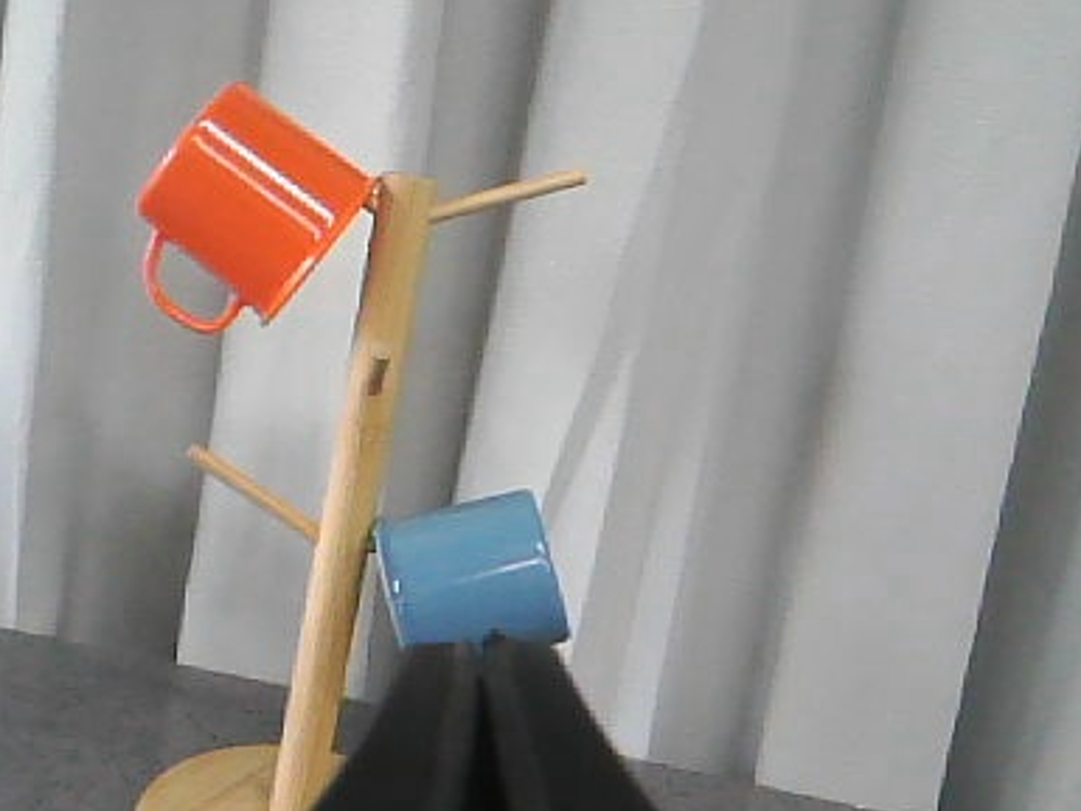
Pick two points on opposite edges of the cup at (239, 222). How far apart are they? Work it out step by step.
Real span ≈ 6.8 cm
Opposite edges: (161, 165), (308, 274)
Span in pixels = √((308 - 161)² + (274 - 165)²) = 183 px
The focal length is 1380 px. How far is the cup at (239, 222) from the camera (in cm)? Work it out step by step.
Depth = focal length · real span / span in pixels = 1380 · 6.8 / 183 = 51.3 cm
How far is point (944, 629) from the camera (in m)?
0.696
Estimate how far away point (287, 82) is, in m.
0.677
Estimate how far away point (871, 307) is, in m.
0.672
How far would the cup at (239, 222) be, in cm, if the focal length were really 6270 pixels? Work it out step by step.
Depth = focal length · real span / span in pixels = 6270 · 6.8 / 183 = 233.0 cm
